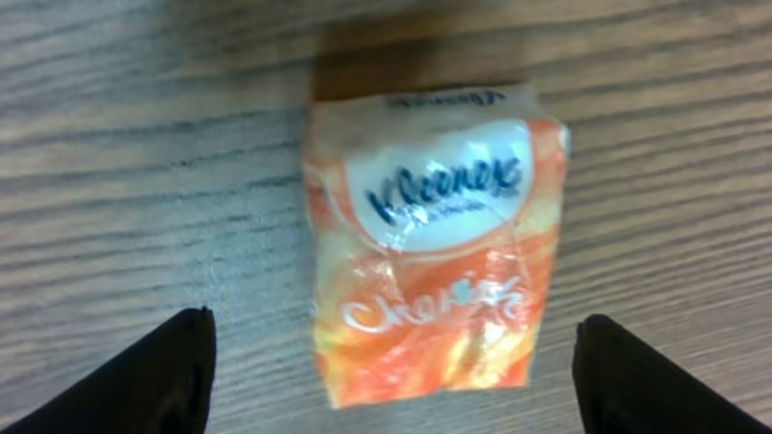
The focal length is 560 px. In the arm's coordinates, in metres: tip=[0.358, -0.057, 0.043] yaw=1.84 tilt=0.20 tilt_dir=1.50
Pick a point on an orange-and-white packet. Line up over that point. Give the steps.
Orange-and-white packet: pixel (434, 165)
Going straight down, the gripper lands at: (382, 279)
Gap right in the image ≈ 0.011 m
Gap up in the image ≈ 0.023 m
Image right, in the arm's axes = (cos(yaw), sin(yaw)) = (cos(1.84), sin(1.84)) = (-0.266, 0.964)
Image up, in the arm's axes = (-sin(yaw), cos(yaw)) = (-0.964, -0.266)
Move = gap right × image right + gap up × image up = 0.011 × (-0.266, 0.964) + 0.023 × (-0.964, -0.266) = (-0.025, 0.004) m
Goal = tip + move = (0.358, -0.057) + (-0.025, 0.004) = (0.333, -0.053) m
Length of the move = √((-0.025)² + 0.004²) = 0.025 m
Lined up already (within 0.02 m)? 0.025 ≥ 0.02, so no
